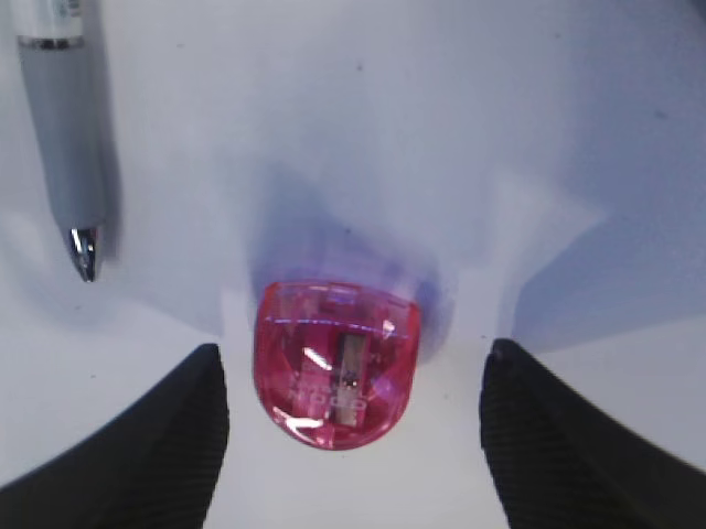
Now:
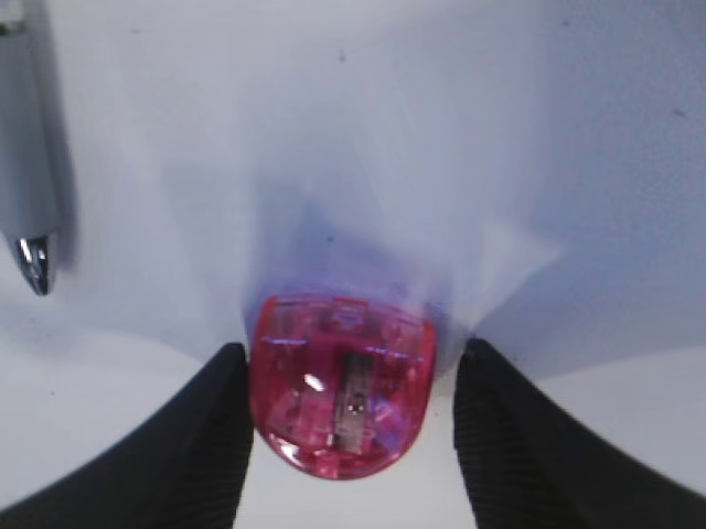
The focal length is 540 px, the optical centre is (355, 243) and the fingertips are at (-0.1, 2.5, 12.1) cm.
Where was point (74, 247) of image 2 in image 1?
[118, 237]
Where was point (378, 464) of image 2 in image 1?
[371, 435]
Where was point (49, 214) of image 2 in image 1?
[97, 206]
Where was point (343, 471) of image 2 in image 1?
[339, 441]
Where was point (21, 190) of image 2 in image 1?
[74, 184]
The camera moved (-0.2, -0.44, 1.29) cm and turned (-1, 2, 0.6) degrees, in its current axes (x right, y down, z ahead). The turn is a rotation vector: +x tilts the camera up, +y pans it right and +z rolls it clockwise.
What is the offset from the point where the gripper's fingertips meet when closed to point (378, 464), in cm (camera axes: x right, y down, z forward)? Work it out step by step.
Same point in image 1: (371, 435)
Lens distortion: small
With the camera's turn undone = (371, 435) rotated by (1, -2, -0.6) degrees = (354, 424)
Shift in y = 424 - 464 = -40 px
Pixels from centre = 424 - 243 = 181 px
Depth = (focal length · move down - pixels from centre · move ahead) / shift = (540 · (-0.44) - 181 · 1.29) / (-40) = (-237.6 - 233.49) / (-40) = -471.09 / (-40) = 11.8 cm
Right of the camera = (x - centre x) · depth / focal length = (378 - 355) · 11.8 / 540 = 0.5 cm
Down from the camera = (y - centre y) · depth / focal length = (464 - 243) · 11.8 / 540 = 4.8 cm
Offset = (right, down, depth) - fingertips = (0.5, 4.8, 11.8) - (-0.1, 2.5, 12.1) = (0.6, 2.3, -0.3) cm
Between the fingers? no
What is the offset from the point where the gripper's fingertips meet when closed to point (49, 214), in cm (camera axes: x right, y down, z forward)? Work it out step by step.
Same point in image 1: (97, 206)
Lens distortion: small
With the camera's turn undone = (97, 206) rotated by (1, -2, -0.6) degrees = (73, 199)
Shift in x = 73 - 49 = 24 px
Pixels from centre = 73 - 355 = -282 px
Depth = (focal length · move right - pixels from centre · move ahead) / shift = (540 · (-0.2) - (-282) · 1.29) / 24 = (-108 - (-363.78)) / 24 = 255.78 / 24 = 10.7 cm
Right of the camera = (x - centre x) · depth / focal length = (49 - 355) · 10.7 / 540 = -6.1 cm
Down from the camera = (y - centre y) · depth / focal length = (214 - 243) · 10.7 / 540 = -0.6 cm
Offset = (right, down, depth) - fingertips = (-6.1, -0.6, 10.7) - (-0.1, 2.5, 12.1) = (-6.0, -3.1, -1.4) cm
Between the fingers? no
